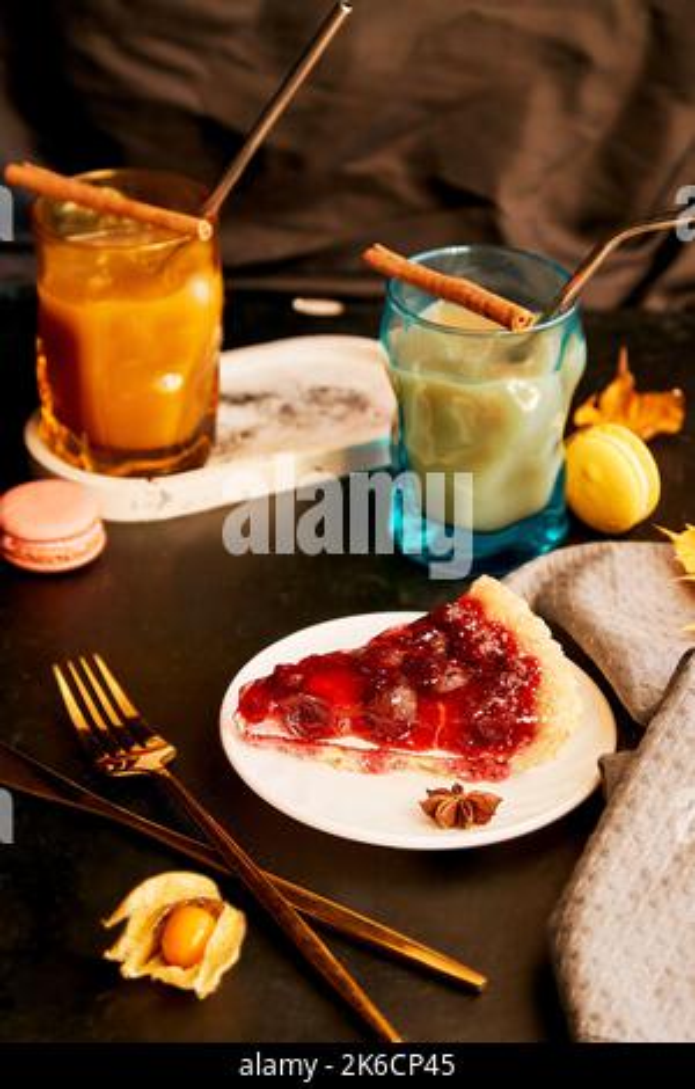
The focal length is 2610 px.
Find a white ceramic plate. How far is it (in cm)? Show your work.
Position in the image: (406, 788)
Edges: (225, 737), (591, 788)
Apparent size = √((591 − 225)² + (788 − 737)²) = 370 px
Actual size ≈ 13.3 cm
Distance = focal length × actual size ÷ apparent size = 2610 × 13.3 ÷ 370 = 93.8 cm
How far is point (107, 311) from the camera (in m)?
1.075
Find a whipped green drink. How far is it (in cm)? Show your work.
Position in the image: (485, 399)
Edges: (469, 249), (501, 545)
Apparent size = √((501 − 469)² + (545 − 249)²) = 298 px
Actual size ≈ 12.1 cm
Distance = focal length × actual size ÷ apparent size = 2610 × 12.1 ÷ 298 = 106.0 cm
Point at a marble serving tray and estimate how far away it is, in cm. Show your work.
Position in the image: (262, 429)
Edges: (40, 471), (388, 383)
Apparent size = √((388 − 40)² + (471 − 383)²) = 359 px
Actual size ≈ 16.1 cm
Distance = focal length × actual size ÷ apparent size = 2610 × 16.1 ÷ 359 = 117.1 cm
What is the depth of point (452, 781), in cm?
94.6
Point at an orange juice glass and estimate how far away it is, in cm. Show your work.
Position in the image: (128, 332)
Edges: (121, 170), (135, 473)
Apparent size = √((135 − 121)² + (473 − 170)²) = 303 px
Actual size ≈ 12.7 cm
Distance = focal length × actual size ÷ apparent size = 2610 × 12.7 ÷ 303 = 109.4 cm
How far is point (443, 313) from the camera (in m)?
1.069
